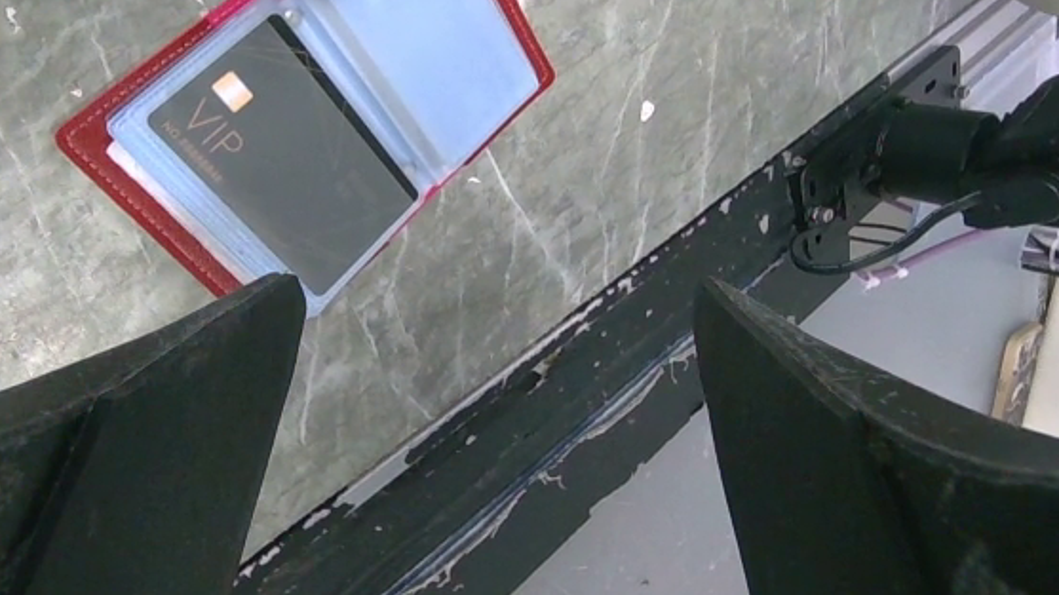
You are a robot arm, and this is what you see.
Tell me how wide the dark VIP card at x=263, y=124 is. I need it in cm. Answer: 5.3 cm.
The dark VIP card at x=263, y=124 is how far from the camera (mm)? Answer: 243 mm.
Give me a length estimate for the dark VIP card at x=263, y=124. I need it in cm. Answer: 8.4 cm.
